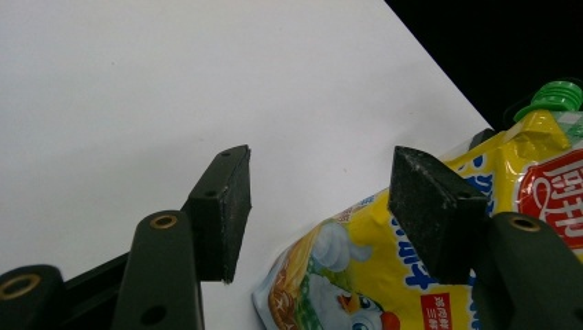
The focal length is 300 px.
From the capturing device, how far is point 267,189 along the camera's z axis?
0.251m

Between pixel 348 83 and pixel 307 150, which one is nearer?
pixel 307 150

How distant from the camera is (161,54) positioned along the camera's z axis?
0.863 ft

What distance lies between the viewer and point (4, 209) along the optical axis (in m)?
0.161

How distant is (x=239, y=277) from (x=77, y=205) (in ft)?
0.361

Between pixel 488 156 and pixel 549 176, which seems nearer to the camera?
pixel 549 176

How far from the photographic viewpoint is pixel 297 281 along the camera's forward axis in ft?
0.560

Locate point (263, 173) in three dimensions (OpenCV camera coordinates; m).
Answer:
(-0.024, 0.007, 0.256)

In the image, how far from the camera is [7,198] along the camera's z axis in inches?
6.43

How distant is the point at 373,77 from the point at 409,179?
36.8cm

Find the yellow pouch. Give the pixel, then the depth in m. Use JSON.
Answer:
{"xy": [384, 274], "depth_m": 0.137}

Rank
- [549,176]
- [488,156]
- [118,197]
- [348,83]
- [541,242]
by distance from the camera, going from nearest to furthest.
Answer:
1. [541,242]
2. [549,176]
3. [488,156]
4. [118,197]
5. [348,83]

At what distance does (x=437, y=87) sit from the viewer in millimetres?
517

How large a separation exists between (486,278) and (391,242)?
0.234ft

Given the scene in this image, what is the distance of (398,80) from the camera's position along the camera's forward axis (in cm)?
46.1

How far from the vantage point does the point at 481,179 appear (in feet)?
0.414

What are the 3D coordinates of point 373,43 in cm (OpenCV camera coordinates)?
(13.2, -19.7, 48.0)

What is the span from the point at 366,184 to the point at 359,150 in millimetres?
43
